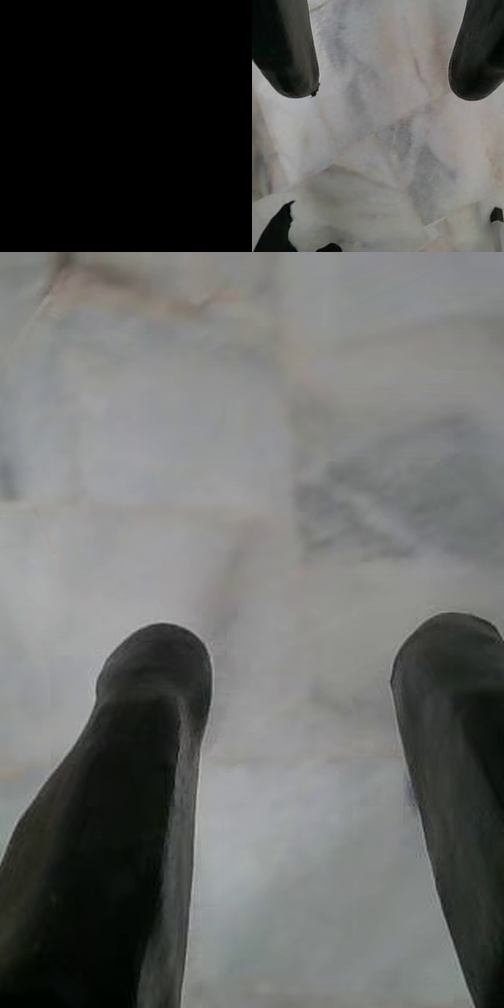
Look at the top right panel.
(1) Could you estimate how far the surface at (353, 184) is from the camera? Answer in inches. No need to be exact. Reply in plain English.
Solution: The z-distance from the camera to the surface at (353, 184) is 28 in.
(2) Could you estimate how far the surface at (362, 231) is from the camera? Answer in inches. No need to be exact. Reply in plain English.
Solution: The z-distance from the camera to the surface at (362, 231) is 29 in.
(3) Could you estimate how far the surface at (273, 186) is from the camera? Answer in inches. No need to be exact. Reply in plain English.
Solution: The z-distance from the camera to the surface at (273, 186) is 27 in.
